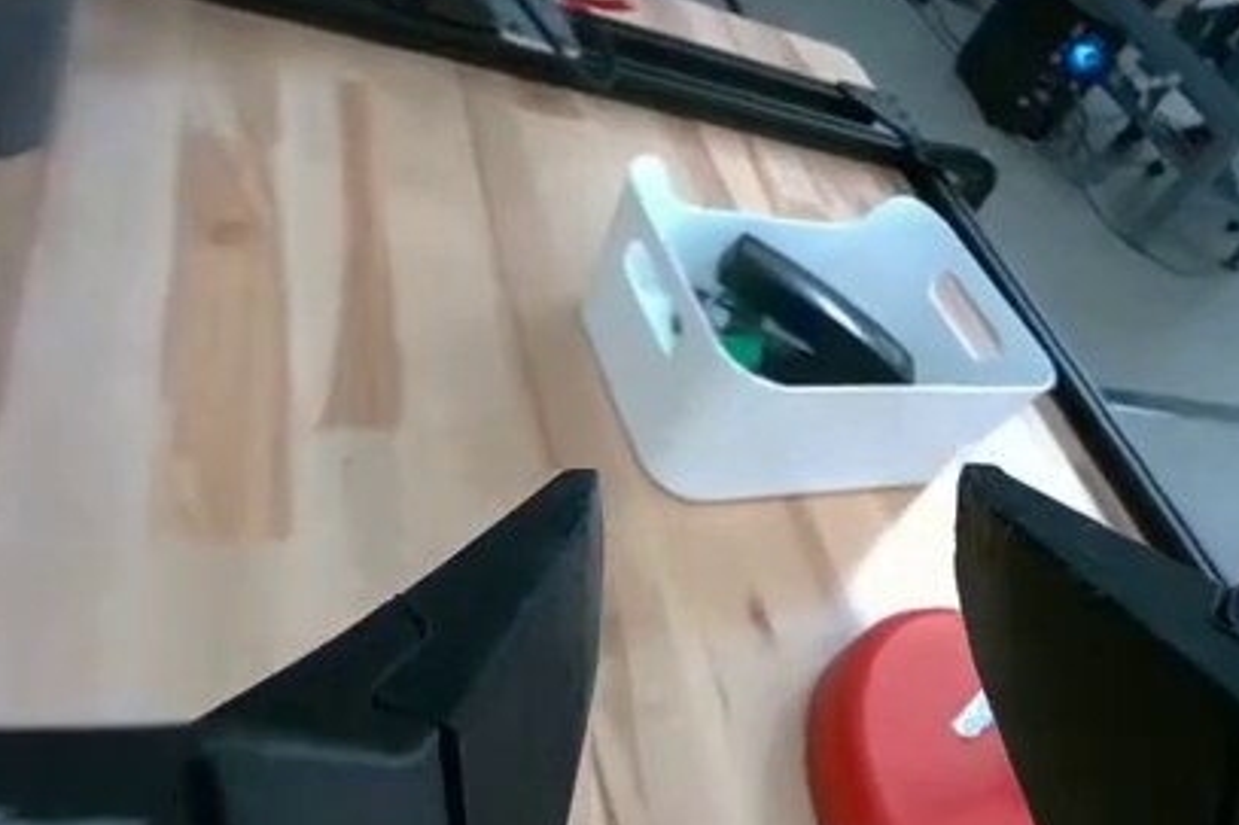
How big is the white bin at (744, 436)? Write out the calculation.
Real size ~ 21.3 cm
Opposite edges: (582, 313), (1045, 389)
Apparent size = sqrt((1045 - 582)**2 + (389 - 313)**2) = 469 px
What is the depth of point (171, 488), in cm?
32.1
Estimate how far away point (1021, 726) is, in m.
0.100
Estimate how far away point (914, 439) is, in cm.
44.8
